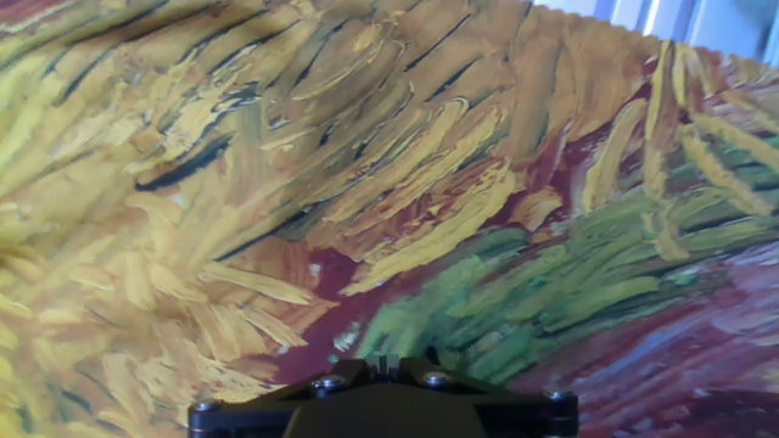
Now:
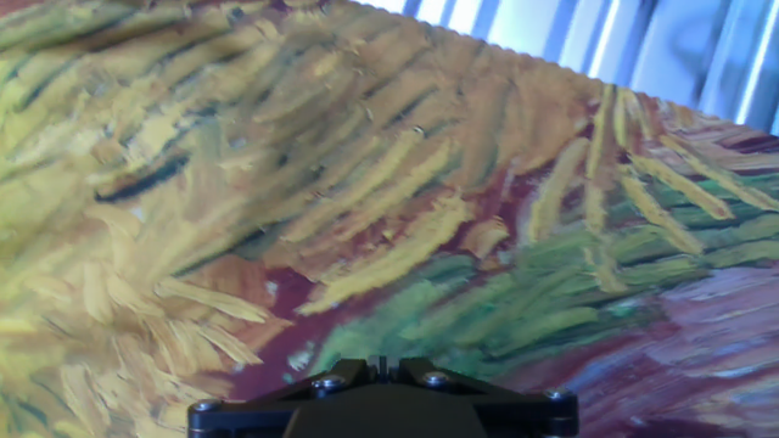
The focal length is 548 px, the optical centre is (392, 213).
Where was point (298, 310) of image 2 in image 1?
[342, 291]
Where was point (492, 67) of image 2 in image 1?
[540, 30]
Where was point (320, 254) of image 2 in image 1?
[364, 234]
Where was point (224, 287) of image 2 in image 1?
[267, 270]
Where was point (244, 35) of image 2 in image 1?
[280, 15]
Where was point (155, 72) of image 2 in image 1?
[191, 57]
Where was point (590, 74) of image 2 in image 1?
[645, 31]
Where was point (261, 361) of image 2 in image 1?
[306, 344]
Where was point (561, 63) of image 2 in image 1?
[613, 22]
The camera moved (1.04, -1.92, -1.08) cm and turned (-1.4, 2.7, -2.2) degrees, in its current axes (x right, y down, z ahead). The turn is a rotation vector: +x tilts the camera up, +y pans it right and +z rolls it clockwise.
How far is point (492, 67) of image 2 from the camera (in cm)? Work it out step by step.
In image 1: (540, 30)
Lens distortion: small
With the camera's turn undone = (540, 30) rotated by (1.4, -2.7, 2.2) degrees = (521, 23)
Parallax in y = 23 − 67 = -44 px
Pixels from centre = 23 − 213 = -190 px
Depth = (focal length × move down − pixels from centre × move ahead) ÷ parallax = (548 × (-1.92) − (-190) × (-1.08)) ÷ (-44) = (-1052.16 − 205.2) ÷ (-44) = -1257.36 ÷ (-44) = 28.6 cm
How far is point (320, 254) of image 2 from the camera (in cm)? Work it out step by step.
In image 1: (364, 234)
Lens distortion: small
With the camera's turn undone = (364, 234) rotated by (1.4, -2.7, 2.2) degrees = (338, 219)
Parallax in y = 219 − 254 = -35 px
Pixels from centre = 219 − 213 = 6 px
Depth = (focal length × move down − pixels from centre × move ahead) ÷ parallax = (548 × (-1.92) − 6 × (-1.08)) ÷ (-35) = (-1052.16 − (-6.48)) ÷ (-35) = -1045.68 ÷ (-35) = 29.9 cm
